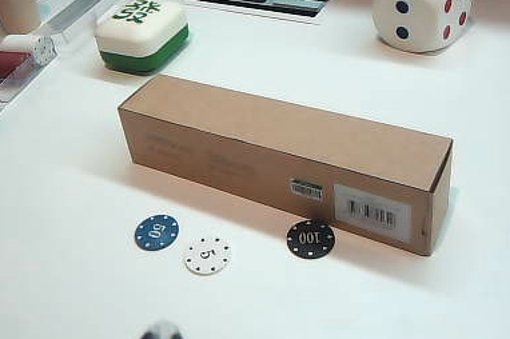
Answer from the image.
<question>How long is the rectangular box from one end to the other? (in mm)</question>
<answer>295</answer>
<question>In the real world, how wide is the rectangular box? (in mm)</question>
<answer>91</answer>
<question>Say the depth of the rectangular box. (in mm)</question>
<answer>485</answer>
